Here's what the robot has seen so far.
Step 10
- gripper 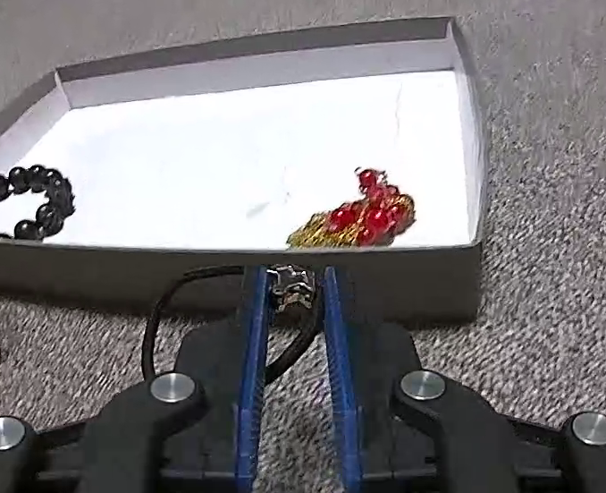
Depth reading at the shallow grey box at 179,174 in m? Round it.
0.29

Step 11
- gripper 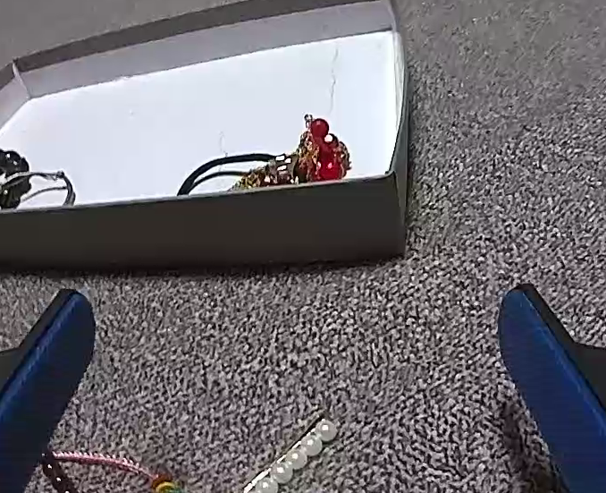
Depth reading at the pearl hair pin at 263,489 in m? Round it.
0.13

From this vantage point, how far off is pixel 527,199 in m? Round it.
0.19

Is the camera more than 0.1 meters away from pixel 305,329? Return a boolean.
true

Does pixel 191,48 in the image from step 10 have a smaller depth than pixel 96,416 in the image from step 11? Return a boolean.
false

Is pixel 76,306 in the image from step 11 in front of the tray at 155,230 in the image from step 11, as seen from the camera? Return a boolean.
true

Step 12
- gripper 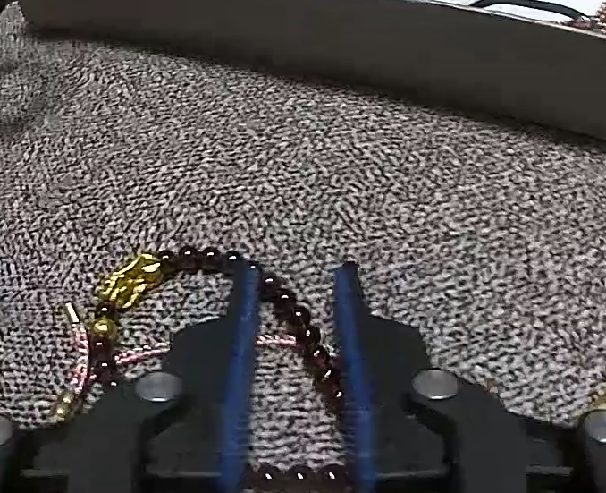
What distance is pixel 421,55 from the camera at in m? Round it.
0.15

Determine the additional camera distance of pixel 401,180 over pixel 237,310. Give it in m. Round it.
0.03

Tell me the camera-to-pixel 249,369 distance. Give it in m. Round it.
0.09

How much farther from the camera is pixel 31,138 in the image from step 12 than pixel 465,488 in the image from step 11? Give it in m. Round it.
0.05

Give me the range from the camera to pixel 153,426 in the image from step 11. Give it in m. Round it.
0.16

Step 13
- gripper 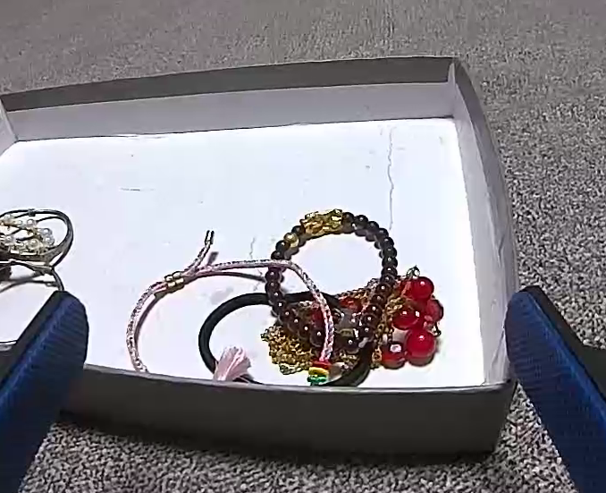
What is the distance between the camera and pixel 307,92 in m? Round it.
0.28

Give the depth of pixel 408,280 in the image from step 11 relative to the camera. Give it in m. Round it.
0.18

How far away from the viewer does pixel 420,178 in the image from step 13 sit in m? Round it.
0.24

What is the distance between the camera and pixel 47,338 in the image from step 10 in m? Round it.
0.21

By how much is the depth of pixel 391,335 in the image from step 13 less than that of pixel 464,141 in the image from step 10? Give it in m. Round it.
0.08

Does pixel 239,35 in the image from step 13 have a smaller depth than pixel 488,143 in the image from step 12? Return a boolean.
false

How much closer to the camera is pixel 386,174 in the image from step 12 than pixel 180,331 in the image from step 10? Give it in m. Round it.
0.06

